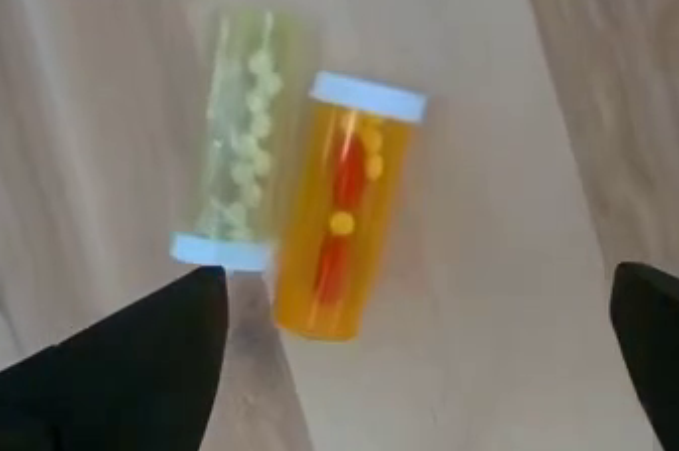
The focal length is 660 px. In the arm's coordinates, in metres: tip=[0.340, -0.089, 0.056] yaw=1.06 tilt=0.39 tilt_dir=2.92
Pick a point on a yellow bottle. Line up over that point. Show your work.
Yellow bottle: at (365, 113)
Going straight down, the gripper lands at: (435, 260)
Offset right in the image ≈ -0.015 m
Offset up in the image ≈ 0.035 m
Image right, in the arm's axes = (cos(yaw), sin(yaw)) = (cos(1.06), sin(1.06)) = (0.489, 0.872)
Image up, in the arm's axes = (-sin(yaw), cos(yaw)) = (-0.872, 0.489)
Move = offset right × image right + offset up × image up = -0.015 × (0.489, 0.872) + 0.035 × (-0.872, 0.489) = (-0.038, 0.004) m
Goal = tip + move = (0.340, -0.089) + (-0.038, 0.004) = (0.302, -0.085) m
Length of the move = √((-0.038)² + 0.004²) = 0.038 m
Already lined up (within 0.02 m)? 0.038 ≥ 0.02, so no
